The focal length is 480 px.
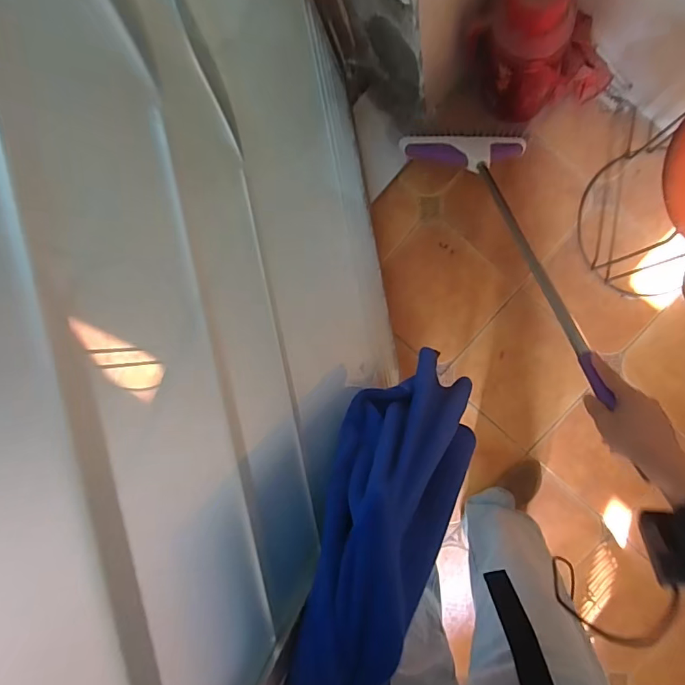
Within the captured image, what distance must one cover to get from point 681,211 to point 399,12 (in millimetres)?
585

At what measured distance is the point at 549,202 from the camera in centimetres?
113.1

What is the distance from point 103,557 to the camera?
0.550 feet

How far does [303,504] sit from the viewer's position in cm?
35.2

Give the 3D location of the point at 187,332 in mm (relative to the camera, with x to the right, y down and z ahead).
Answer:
(-76, -4, 261)

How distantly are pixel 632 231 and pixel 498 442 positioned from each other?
61.5 centimetres

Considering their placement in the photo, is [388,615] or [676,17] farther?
[676,17]

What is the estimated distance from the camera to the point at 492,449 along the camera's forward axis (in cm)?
119.5

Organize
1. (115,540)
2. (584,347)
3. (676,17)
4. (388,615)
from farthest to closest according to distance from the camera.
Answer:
(676,17)
(584,347)
(388,615)
(115,540)

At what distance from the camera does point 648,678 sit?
1187mm

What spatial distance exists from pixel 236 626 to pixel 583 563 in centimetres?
120.9

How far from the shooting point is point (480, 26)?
37.43 inches

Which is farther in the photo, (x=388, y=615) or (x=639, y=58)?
(x=639, y=58)

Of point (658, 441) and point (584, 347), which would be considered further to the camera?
point (584, 347)

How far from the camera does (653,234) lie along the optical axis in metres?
1.063

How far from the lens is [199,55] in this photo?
333 millimetres

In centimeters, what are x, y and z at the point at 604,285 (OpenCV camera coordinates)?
(64.2, -14.1, 110.0)

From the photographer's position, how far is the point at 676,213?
69.5 cm

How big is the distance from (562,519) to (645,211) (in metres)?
0.789

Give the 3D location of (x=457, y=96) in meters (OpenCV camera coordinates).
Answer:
(0.283, -0.587, 1.154)

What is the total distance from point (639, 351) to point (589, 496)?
435 millimetres

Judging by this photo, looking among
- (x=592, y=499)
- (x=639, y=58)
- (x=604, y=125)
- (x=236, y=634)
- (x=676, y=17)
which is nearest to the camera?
(x=236, y=634)

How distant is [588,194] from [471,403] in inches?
22.91
